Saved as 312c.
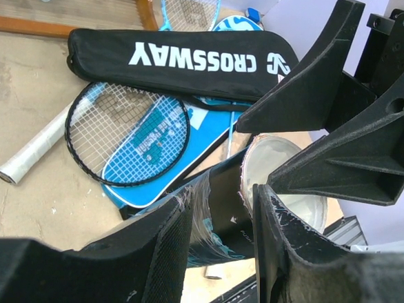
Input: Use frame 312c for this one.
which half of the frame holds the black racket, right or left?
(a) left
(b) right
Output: a
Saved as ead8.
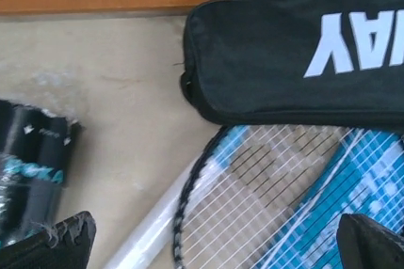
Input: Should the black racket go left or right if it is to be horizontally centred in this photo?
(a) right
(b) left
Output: b
